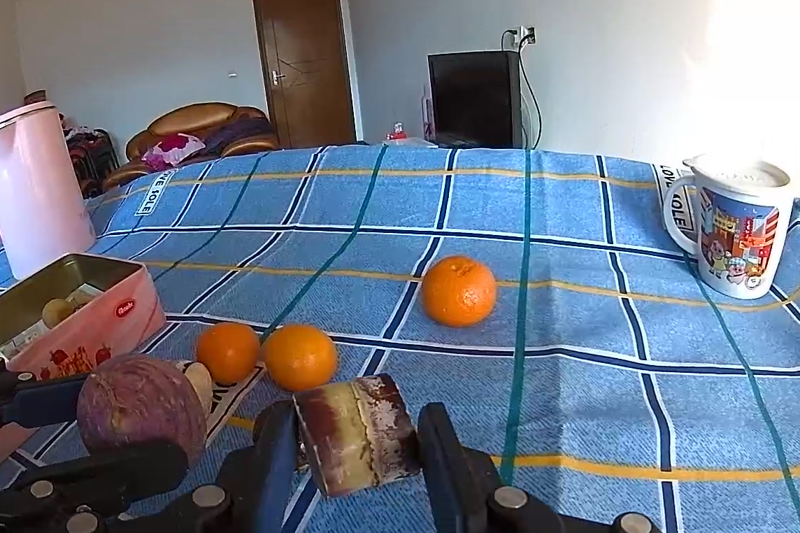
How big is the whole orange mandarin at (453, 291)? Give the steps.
Real span ≈ 4.6 cm
Edges: (421, 291), (496, 291)
Span in pixels = 496 − 421 = 75 px
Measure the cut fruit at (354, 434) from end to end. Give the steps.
Real span ≈ 2.9 cm
Edges: (304, 448), (410, 420)
Span in pixels = √((410 − 304)² + (448 − 420)²) = 110 px
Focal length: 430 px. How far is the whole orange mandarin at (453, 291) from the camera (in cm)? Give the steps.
Distance from the camera = focal length × real span / span in pixels = 430 × 4.6 / 75 = 26.4 cm
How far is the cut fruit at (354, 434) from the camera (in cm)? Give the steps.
Distance from the camera = focal length × real span / span in pixels = 430 × 2.9 / 110 = 11.3 cm
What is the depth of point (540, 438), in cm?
17.1
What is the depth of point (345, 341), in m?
0.261
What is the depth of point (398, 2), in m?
2.519
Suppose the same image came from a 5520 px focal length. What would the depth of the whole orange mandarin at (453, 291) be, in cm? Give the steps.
Distance from the camera = focal length × real span / span in pixels = 5520 × 4.6 / 75 = 338.6 cm
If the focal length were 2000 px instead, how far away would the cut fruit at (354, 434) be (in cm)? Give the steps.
Distance from the camera = focal length × real span / span in pixels = 2000 × 2.9 / 110 = 52.7 cm
